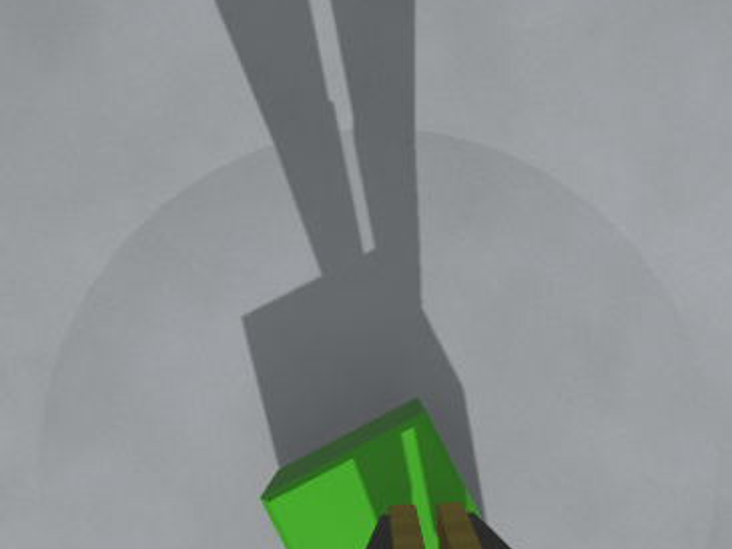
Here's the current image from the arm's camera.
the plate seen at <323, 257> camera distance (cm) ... 20.6
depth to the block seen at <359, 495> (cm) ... 16.7
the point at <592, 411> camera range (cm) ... 20.3
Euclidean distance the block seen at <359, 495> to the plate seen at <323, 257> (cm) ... 6.0
